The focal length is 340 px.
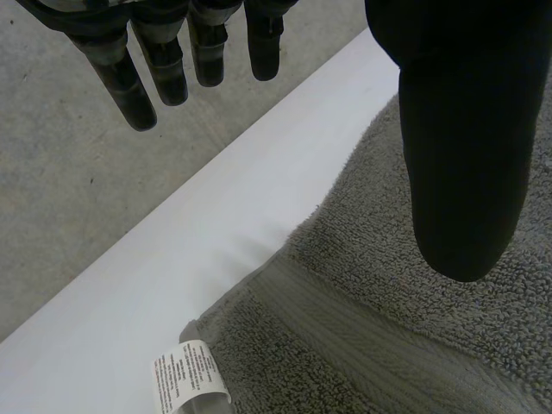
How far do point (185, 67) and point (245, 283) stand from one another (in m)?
0.448

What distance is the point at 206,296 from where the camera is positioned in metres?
0.290

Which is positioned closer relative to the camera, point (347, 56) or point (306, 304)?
point (306, 304)

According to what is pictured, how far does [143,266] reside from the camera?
16.63 inches

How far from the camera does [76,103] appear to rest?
50.3 centimetres

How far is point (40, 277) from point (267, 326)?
1.561ft

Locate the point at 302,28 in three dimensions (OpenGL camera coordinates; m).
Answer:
(0.051, 0.365, -0.679)

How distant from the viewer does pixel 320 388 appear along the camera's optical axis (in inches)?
6.54

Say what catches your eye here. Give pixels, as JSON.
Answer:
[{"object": "small white care label", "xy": [186, 380]}]

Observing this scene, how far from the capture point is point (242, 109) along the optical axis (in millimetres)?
644

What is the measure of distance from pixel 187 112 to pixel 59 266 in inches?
12.87

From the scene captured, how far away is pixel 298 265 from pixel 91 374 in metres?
0.217

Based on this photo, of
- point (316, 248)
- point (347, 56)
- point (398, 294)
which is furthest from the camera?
point (347, 56)

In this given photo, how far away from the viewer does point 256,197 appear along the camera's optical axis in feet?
1.257

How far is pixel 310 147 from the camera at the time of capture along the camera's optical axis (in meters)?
0.402

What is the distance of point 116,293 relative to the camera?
1.333ft

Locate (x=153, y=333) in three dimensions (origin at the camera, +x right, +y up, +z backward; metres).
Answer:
(-0.108, -0.108, -0.294)

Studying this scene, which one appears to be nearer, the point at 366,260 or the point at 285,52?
the point at 366,260
